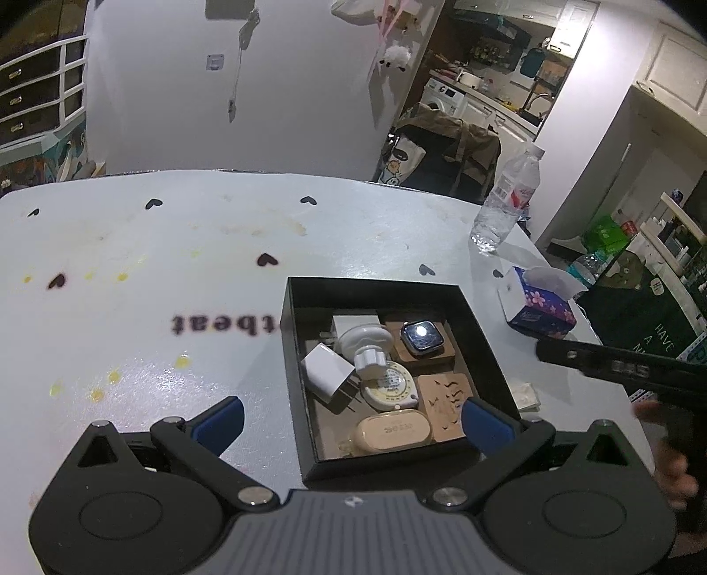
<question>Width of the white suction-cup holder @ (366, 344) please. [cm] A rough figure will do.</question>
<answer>4 centimetres</answer>
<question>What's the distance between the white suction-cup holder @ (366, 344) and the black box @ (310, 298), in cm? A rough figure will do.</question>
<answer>8 centimetres</answer>
